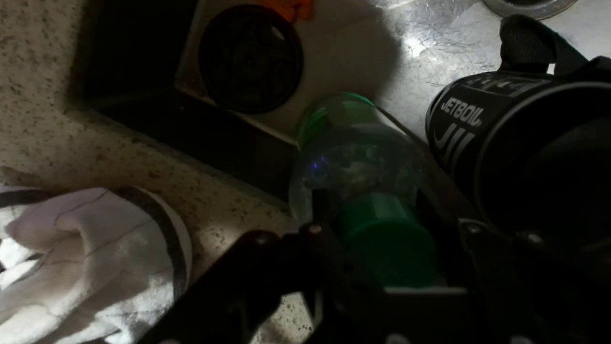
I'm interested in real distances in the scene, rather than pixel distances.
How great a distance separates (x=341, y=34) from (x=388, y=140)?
0.204 m

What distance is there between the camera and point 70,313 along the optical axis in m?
0.216

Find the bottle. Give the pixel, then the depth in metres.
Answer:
[358, 158], 0.179 metres

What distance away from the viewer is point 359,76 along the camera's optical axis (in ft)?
1.188

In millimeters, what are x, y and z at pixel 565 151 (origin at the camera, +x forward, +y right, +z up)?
(232, 170, 14)

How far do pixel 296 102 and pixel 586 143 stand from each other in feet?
0.820

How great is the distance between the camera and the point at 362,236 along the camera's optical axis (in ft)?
0.437

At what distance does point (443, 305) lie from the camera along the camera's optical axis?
9.1 centimetres

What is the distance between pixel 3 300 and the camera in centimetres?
21.5

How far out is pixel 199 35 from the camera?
358 millimetres

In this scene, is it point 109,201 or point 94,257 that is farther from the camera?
point 109,201

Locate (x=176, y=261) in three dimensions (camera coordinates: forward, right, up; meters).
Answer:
(0.245, -0.092, -0.062)

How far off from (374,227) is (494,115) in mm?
120

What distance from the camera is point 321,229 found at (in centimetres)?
12.6

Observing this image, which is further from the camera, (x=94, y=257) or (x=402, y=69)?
(x=402, y=69)

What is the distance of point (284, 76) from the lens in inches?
14.25

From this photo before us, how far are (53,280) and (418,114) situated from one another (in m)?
0.337
